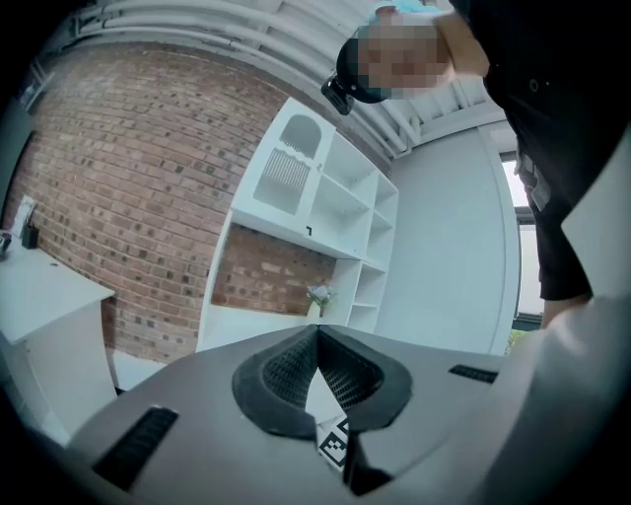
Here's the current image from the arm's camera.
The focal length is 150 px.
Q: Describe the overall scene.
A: A wide-angle view shows a room with a brick wall, a white cabinet with open shelves and a white desk on the left. Someone in dark clothes leans in from the upper right, and a dark gripper with a small printed marker is at the bottom.
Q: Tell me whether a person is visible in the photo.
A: Yes, there is.
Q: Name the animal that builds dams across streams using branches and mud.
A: The beaver builds dams across streams using branches and mud.
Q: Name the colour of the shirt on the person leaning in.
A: Black
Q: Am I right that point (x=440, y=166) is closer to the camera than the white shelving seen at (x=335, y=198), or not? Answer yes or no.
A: No.
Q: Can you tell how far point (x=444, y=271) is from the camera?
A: 915 mm.
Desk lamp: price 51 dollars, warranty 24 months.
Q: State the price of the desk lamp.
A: The desk lamp costs 51 dollars.
